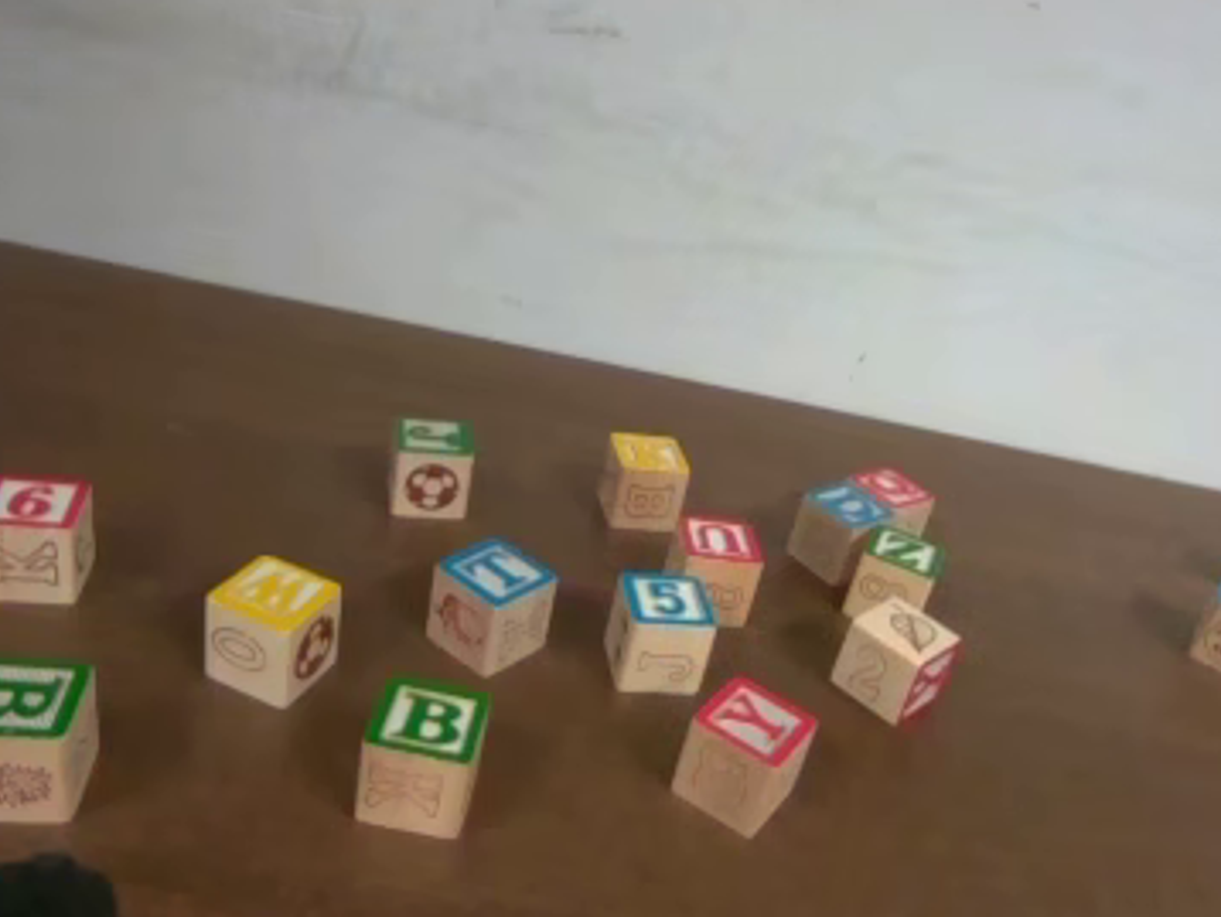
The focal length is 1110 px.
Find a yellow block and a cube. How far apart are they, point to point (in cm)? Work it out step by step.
Yellow block: at (274, 594), depth ≈ 34.1 cm
Cube: at (745, 751), depth ≈ 32.8 cm
Difference across the image ≈ 15.1 cm
Depth difference = 34.1 − 32.8 = 1.3 cm
Straight-line distance = √(difference across the image² + depth difference²) = √(15.1² + 1.3²) = 15.2 cm
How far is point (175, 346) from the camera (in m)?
0.534
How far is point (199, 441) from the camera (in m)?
0.466
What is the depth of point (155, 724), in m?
0.326
